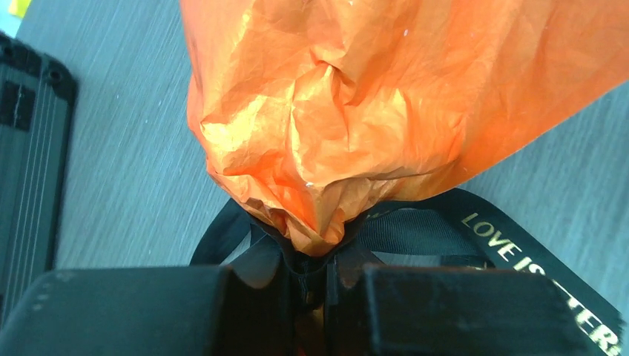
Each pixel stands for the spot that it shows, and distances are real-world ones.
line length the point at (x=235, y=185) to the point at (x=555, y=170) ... 0.173m
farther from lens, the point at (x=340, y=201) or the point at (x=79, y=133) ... the point at (x=79, y=133)
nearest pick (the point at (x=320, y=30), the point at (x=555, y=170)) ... the point at (x=320, y=30)
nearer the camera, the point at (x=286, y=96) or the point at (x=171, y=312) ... the point at (x=171, y=312)
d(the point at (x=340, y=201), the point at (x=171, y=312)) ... 0.062m
